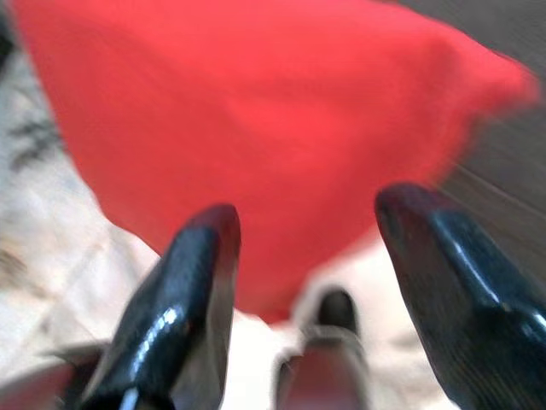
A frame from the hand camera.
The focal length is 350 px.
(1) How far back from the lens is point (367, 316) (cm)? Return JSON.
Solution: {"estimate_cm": 62.7}
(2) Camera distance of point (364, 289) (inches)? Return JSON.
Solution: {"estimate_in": 24.8}
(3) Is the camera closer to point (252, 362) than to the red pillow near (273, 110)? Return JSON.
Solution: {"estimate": false}
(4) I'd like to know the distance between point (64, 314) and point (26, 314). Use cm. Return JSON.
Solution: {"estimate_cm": 10.3}
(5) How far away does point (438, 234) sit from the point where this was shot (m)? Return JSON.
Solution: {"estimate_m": 0.066}
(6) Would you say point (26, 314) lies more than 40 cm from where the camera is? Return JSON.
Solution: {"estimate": true}
